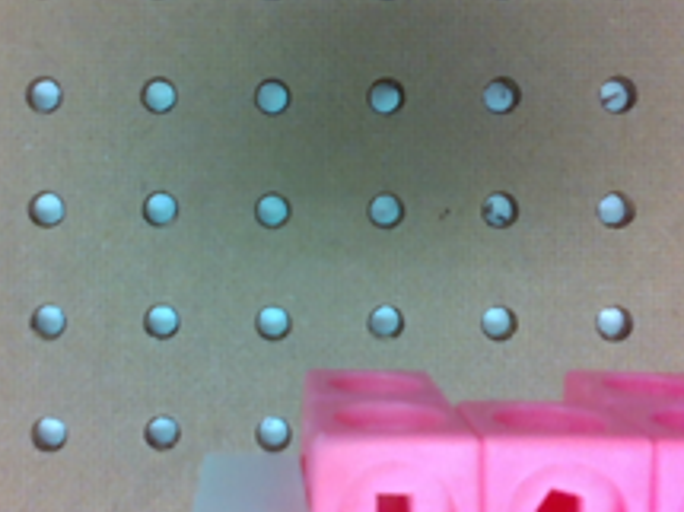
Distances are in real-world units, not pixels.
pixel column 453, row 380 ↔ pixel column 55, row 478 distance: 0.092 m
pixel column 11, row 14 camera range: 0.209 m
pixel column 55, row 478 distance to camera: 0.219 m
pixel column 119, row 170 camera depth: 0.213 m
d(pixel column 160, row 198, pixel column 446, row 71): 0.070 m
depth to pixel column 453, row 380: 0.222 m
